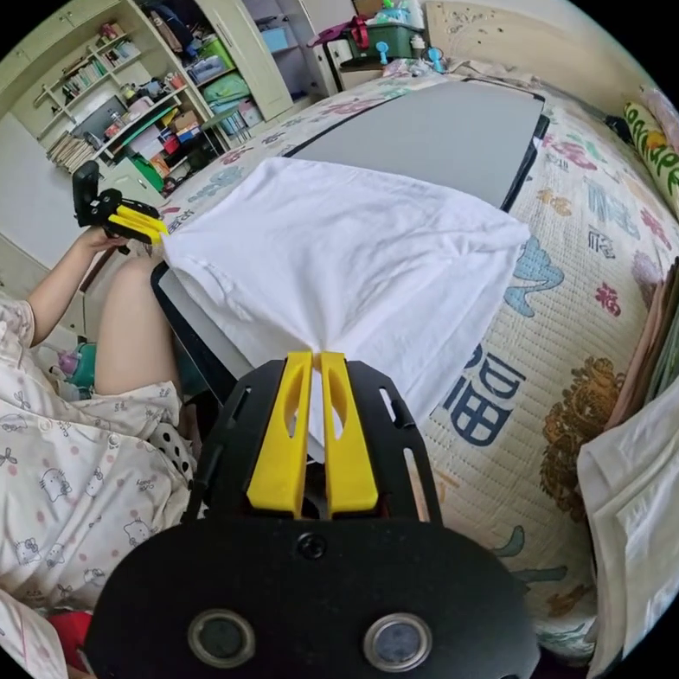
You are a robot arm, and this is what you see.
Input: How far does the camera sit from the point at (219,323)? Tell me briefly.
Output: The point at (219,323) lies at roughly 12.4 inches from the camera.
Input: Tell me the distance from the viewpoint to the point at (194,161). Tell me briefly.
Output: The point at (194,161) sits 78.7 inches from the camera.
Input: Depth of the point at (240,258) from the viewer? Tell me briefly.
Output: The camera is separated from the point at (240,258) by 13.9 inches.
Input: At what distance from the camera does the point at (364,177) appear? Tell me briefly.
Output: The point at (364,177) lies at roughly 15.2 inches from the camera.
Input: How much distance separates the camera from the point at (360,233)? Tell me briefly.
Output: The depth of the point at (360,233) is 12.8 inches.
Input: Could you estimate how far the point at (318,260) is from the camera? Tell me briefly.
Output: Looking through the camera, the point at (318,260) is about 12.5 inches away.
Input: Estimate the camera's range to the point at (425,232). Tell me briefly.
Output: The point at (425,232) is at a depth of 11.8 inches.
